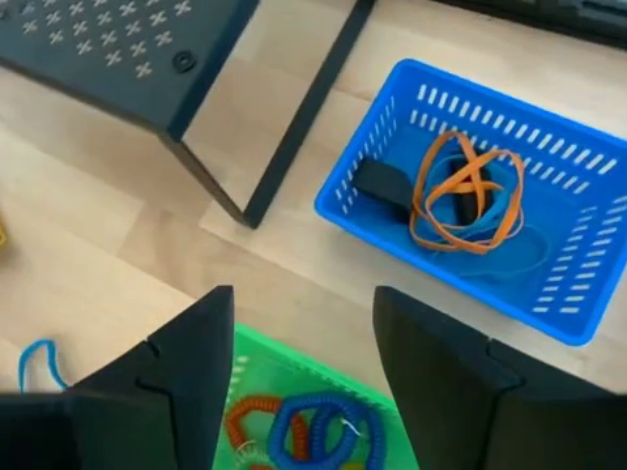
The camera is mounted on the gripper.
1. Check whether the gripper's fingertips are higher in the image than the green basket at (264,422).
Yes
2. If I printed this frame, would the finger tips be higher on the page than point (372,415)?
Yes
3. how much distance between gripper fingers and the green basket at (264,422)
Approx. 188 mm
